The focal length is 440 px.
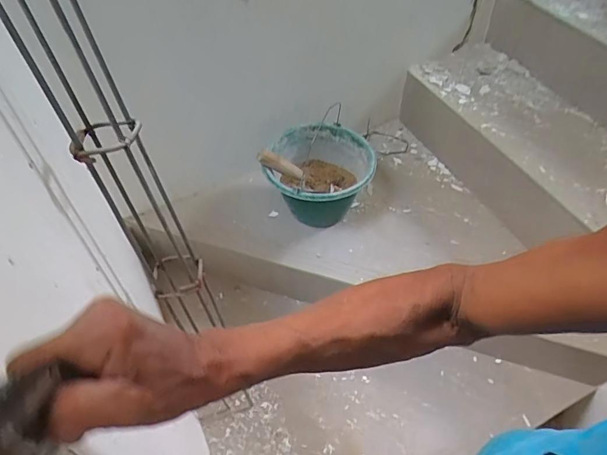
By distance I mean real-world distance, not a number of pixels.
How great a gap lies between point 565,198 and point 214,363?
922 mm

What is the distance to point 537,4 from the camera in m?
1.159

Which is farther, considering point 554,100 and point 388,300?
point 554,100

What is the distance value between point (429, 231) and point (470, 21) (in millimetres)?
563

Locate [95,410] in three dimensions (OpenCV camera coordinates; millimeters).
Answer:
(-108, 95, 230)

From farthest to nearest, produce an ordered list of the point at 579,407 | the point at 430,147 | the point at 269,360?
the point at 430,147
the point at 579,407
the point at 269,360

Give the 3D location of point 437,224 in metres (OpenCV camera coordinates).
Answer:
(0.354, -0.008, 1.170)

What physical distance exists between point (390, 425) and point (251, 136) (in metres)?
0.987

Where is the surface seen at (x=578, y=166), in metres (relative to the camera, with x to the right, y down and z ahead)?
(0.627, -0.139, 1.006)

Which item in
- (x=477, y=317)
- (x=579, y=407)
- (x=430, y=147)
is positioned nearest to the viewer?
(x=477, y=317)

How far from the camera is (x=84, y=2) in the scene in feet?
3.779

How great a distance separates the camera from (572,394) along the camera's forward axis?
40.00 inches

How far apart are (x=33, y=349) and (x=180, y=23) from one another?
1.077m

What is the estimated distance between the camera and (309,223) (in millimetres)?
1153

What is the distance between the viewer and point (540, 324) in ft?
1.031

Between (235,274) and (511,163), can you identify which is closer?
(511,163)

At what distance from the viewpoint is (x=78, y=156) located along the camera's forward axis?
0.554 m

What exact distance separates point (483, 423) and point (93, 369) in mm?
1013

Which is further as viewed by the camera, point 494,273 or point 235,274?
point 235,274

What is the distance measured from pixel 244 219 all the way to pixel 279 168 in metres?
0.188

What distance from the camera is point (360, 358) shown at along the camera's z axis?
357 mm

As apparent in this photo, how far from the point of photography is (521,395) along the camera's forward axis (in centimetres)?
103.5

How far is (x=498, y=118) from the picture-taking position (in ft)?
3.617
